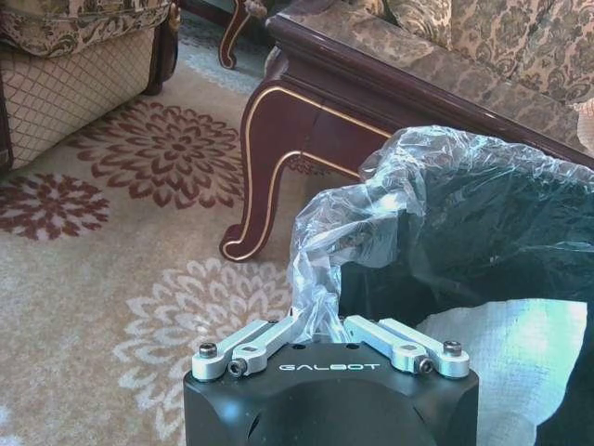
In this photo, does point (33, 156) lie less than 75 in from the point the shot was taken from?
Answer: yes
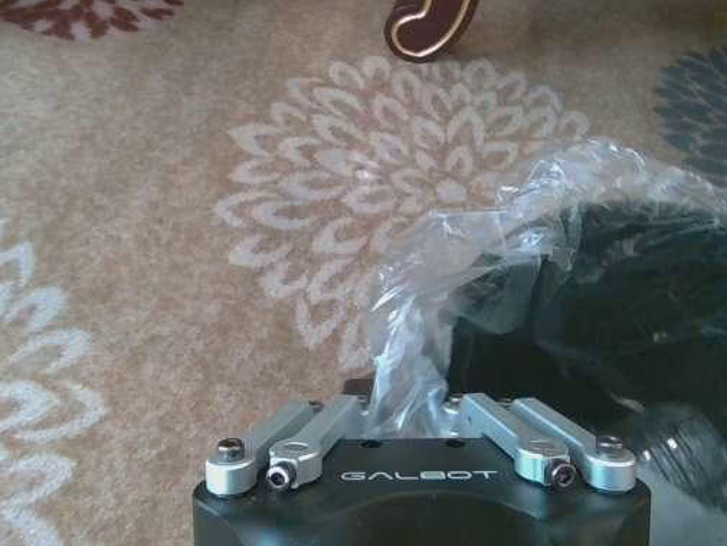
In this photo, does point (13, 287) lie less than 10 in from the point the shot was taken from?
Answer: no
